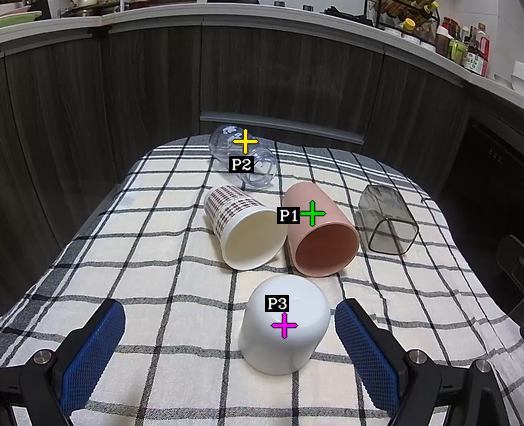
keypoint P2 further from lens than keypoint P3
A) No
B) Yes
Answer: B)
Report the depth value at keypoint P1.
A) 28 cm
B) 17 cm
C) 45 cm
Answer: A)
